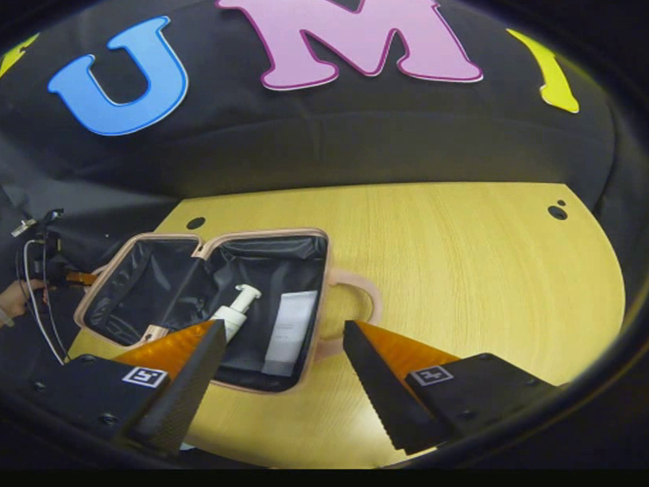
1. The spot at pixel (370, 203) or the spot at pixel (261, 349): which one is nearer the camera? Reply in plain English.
It's the spot at pixel (261, 349).
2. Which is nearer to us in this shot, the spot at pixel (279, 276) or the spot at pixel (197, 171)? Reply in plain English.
It looks like the spot at pixel (279, 276) is nearer.
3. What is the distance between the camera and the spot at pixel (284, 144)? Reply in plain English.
The spot at pixel (284, 144) sits about 0.43 m away.
